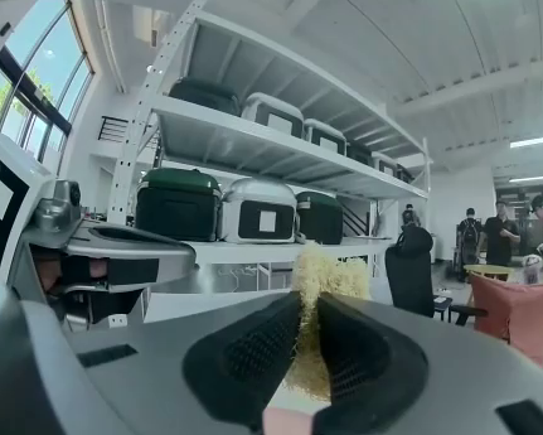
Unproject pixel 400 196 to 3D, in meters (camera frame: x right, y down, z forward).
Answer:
(1.094, -0.171, 1.389)

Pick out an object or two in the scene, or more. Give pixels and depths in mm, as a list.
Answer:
- sponge (324,279): 115 mm

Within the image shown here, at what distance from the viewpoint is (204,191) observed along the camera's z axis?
659 millimetres

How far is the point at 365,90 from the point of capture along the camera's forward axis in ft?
6.001

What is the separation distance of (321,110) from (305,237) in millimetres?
827

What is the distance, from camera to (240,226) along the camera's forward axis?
0.716 meters

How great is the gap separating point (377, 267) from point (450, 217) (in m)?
3.727

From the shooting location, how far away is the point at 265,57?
703mm

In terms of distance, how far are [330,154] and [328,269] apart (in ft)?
2.461

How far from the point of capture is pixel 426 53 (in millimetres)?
1099

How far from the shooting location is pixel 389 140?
127.2 centimetres

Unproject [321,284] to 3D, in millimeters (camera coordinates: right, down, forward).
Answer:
(30, 42, 114)

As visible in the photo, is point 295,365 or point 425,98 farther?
point 425,98

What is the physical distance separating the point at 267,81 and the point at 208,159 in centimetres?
54.0

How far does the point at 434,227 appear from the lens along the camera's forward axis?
3.787 m

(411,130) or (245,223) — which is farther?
(411,130)

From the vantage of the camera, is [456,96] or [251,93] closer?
[251,93]

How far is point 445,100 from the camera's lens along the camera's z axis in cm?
143.1
